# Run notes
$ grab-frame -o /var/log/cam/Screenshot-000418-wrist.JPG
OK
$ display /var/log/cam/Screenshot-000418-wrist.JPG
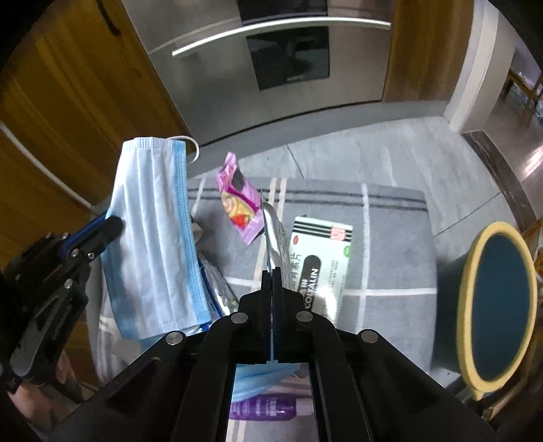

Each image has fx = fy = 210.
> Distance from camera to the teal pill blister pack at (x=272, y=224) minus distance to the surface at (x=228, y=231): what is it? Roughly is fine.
-134 millimetres
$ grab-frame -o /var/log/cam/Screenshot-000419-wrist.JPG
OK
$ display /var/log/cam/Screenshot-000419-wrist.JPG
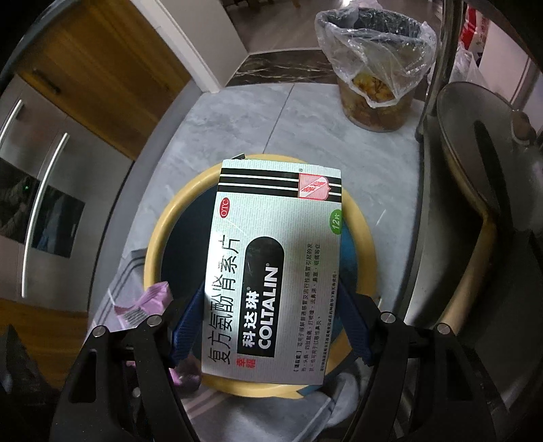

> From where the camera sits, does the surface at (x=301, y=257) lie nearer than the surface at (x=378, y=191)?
yes
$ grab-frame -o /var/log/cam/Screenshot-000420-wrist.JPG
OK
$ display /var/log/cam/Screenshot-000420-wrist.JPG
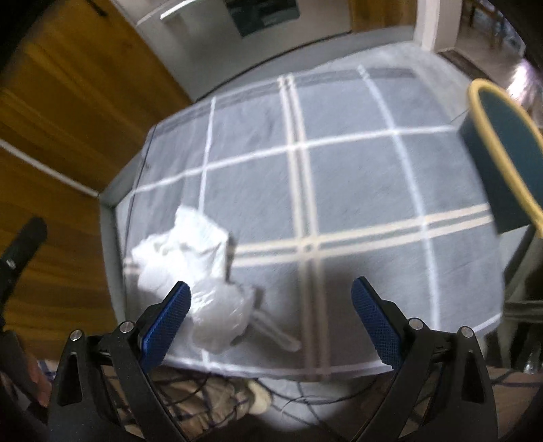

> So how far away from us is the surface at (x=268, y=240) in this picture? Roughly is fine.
212 millimetres
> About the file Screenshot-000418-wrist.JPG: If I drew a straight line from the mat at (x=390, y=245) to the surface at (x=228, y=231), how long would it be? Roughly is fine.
213 millimetres
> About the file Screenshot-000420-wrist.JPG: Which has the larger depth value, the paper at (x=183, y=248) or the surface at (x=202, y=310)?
the paper at (x=183, y=248)
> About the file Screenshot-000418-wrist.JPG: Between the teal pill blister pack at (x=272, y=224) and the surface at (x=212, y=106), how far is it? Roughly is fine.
435 millimetres
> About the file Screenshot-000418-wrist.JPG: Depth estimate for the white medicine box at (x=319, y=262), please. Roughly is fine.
223 millimetres
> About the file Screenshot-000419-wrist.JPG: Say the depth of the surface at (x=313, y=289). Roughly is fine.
100 millimetres
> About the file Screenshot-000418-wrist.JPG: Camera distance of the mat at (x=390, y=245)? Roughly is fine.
232 millimetres
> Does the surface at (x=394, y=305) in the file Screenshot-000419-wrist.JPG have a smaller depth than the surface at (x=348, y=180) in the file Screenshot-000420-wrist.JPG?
no
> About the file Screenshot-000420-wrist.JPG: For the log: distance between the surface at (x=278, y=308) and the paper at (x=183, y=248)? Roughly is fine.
114 millimetres
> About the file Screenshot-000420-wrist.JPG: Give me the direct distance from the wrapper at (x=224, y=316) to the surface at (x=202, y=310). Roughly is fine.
21 millimetres
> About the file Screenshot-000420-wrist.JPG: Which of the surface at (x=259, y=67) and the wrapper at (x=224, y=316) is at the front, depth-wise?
the wrapper at (x=224, y=316)
